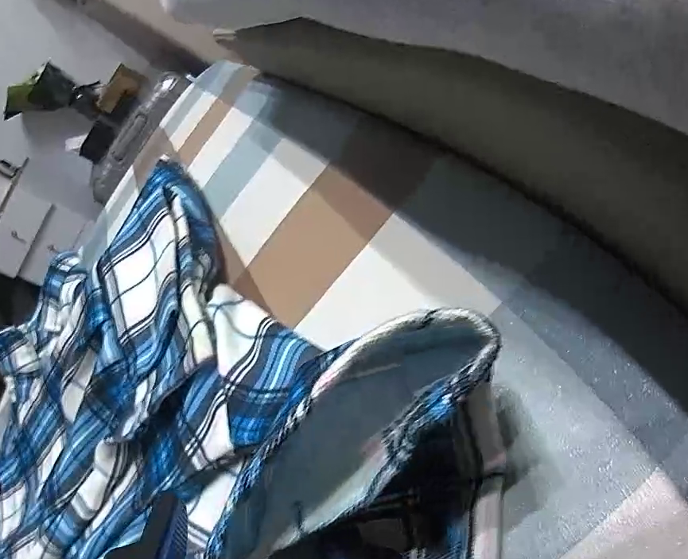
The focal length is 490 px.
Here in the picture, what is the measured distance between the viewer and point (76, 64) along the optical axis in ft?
5.407

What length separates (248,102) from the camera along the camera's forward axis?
0.367 meters

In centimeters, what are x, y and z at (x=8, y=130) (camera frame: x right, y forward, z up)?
(-131.1, 161.6, 68.8)

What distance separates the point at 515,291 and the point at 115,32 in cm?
198.7

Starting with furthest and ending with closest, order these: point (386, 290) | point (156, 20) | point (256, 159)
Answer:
1. point (156, 20)
2. point (256, 159)
3. point (386, 290)

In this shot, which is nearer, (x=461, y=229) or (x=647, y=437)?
(x=647, y=437)

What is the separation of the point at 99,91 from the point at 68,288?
1576 mm

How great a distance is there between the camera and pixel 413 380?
0.105 metres

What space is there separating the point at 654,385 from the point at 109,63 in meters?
2.101

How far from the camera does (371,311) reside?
0.573 feet

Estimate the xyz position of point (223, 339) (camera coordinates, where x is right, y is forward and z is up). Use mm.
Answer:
(-49, 195, -24)

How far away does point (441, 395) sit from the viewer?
9.9cm

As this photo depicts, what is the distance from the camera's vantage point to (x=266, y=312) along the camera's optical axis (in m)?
0.215

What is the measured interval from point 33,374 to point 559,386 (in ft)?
1.548

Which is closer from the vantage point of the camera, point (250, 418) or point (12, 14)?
point (250, 418)

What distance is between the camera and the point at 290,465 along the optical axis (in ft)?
0.337

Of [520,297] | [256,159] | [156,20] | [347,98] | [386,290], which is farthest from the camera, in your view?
[156,20]

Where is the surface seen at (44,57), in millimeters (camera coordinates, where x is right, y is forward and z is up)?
(-1115, 1569, 963)

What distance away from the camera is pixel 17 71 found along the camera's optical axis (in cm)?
153.7

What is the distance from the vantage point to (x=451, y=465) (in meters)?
0.113

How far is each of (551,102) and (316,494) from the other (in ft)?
0.322

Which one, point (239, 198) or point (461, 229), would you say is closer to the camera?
point (461, 229)

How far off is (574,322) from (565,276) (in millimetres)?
15
